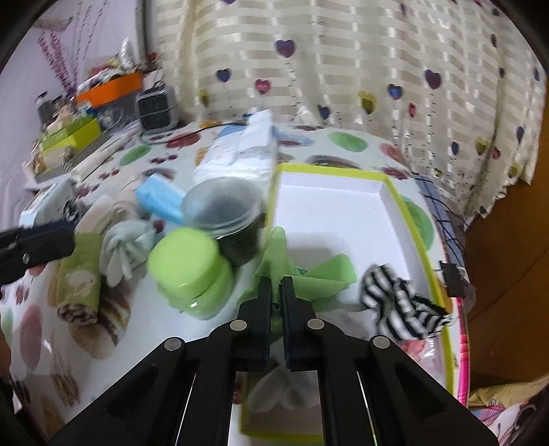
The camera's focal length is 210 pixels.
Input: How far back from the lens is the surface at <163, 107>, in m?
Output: 0.429 meters
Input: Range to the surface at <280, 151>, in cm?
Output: 36.4 centimeters
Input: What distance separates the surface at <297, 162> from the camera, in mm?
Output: 336 millimeters
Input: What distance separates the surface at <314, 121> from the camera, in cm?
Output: 57.7 centimeters
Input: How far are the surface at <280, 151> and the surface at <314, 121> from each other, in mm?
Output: 306 millimeters
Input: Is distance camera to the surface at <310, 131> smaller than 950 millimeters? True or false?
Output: true
